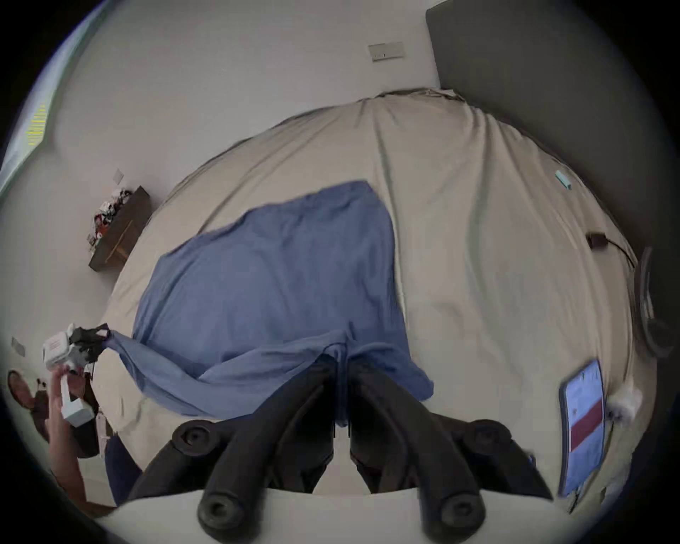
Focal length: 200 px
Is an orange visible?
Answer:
No.
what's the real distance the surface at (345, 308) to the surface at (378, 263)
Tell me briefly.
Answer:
roughly 0.067 m
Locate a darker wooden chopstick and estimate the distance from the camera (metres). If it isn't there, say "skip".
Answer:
skip
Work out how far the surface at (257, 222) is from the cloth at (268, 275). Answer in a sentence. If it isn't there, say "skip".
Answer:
It's about 0.150 m.
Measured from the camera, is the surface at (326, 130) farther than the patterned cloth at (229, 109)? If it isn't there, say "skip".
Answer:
skip
